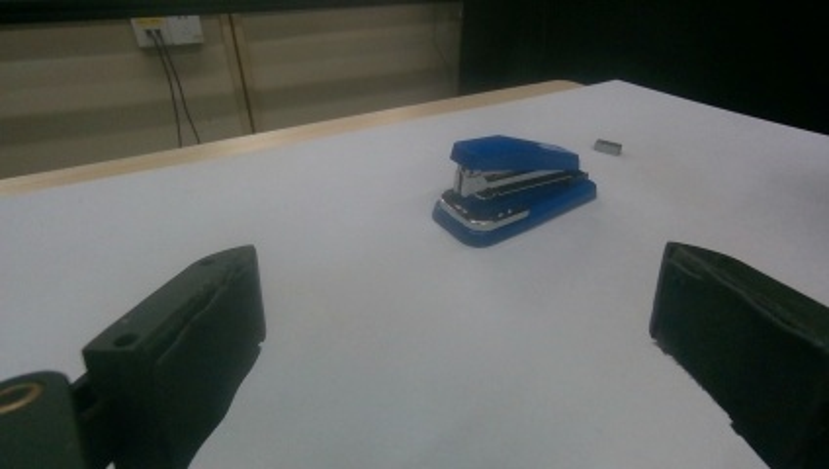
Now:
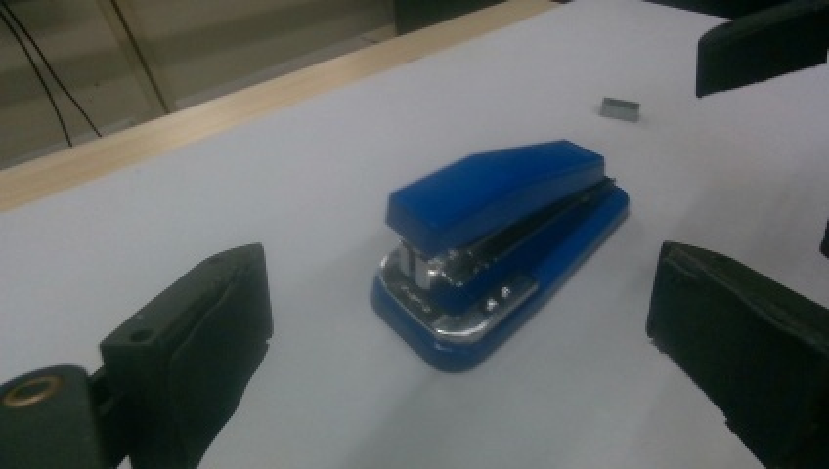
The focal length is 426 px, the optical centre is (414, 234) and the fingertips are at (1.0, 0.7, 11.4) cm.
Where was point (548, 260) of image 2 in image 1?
[536, 206]
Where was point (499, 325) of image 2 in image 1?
[504, 227]
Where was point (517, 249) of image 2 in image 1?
[519, 193]
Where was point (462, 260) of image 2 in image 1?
[486, 189]
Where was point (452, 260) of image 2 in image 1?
[481, 187]
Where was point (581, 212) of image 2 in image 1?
[562, 187]
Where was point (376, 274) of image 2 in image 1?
[436, 200]
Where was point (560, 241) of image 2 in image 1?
[546, 198]
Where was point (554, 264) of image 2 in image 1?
[541, 208]
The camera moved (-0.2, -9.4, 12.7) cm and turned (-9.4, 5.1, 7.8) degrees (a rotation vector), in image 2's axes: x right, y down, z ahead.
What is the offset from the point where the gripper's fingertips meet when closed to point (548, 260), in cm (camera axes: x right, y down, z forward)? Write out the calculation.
Match in image 1: (536, 206)
Lens distortion: small
With the camera's turn undone = (536, 206) rotated by (9.4, -5.1, -7.8) degrees = (489, 122)
Disparity in y = 122 - 260 = -138 px
Pixels from centre = 122 - 234 = -112 px
Depth = (focal length · move down - pixels from centre · move ahead) / disparity = (426 · (-9.4) - (-112) · 12.7) / (-138) = (-4004.4 - (-1422.4)) / (-138) = -2582 / (-138) = 18.7 cm
Right of the camera = (x - centre x) · depth / focal length = (548 - 414) · 18.7 / 426 = 5.9 cm
Down from the camera = (y - centre y) · depth / focal length = (260 - 234) · 18.7 / 426 = 1.1 cm
Offset = (right, down, depth) - fingertips = (5.9, 1.1, 18.7) - (1.0, 0.7, 11.4) = (4.9, 0.4, 7.3) cm
If I closed now, would that point be between the fingertips? no
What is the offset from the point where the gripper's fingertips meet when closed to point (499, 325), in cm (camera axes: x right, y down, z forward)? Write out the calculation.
Match in image 1: (504, 227)
Lens distortion: small
With the camera's turn undone = (504, 227) rotated by (9.4, -5.1, -7.8) degrees = (460, 147)
Disparity in y = 147 - 325 = -178 px
Pixels from centre = 147 - 234 = -87 px
Depth = (focal length · move down - pixels from centre · move ahead) / disparity = (426 · (-9.4) - (-87) · 12.7) / (-178) = (-4004.4 - (-1104.9)) / (-178) = -2899.5 / (-178) = 16.3 cm
Right of the camera = (x - centre x) · depth / focal length = (499 - 414) · 16.3 / 426 = 3.3 cm
Down from the camera = (y - centre y) · depth / focal length = (325 - 234) · 16.3 / 426 = 3.5 cm
Offset = (right, down, depth) - fingertips = (3.3, 3.5, 16.3) - (1.0, 0.7, 11.4) = (2.3, 2.8, 4.9) cm
If I closed now, would that point be between the fingertips? no
